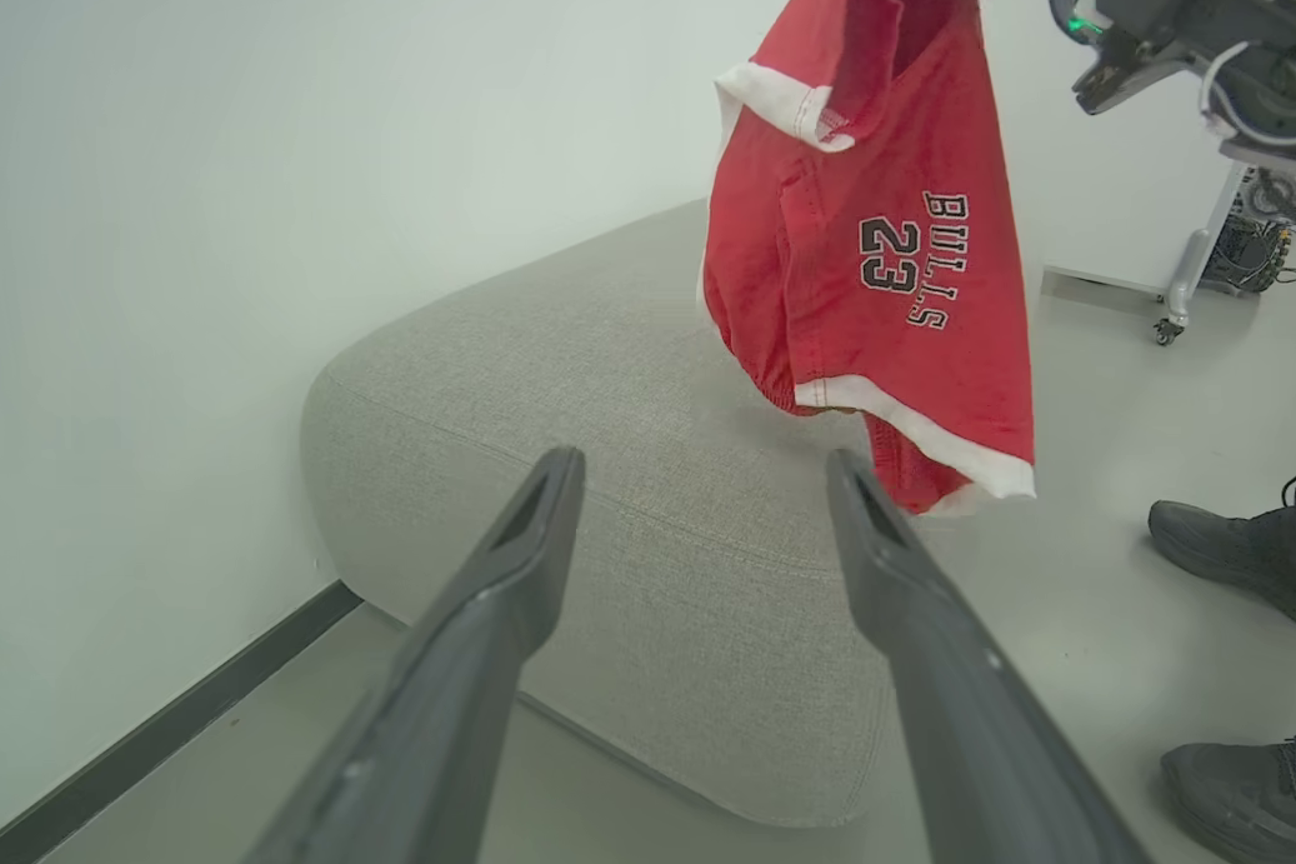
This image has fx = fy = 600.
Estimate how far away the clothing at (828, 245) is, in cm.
30.5
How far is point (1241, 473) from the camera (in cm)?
97.2
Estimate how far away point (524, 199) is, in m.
0.740
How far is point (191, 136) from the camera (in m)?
0.423
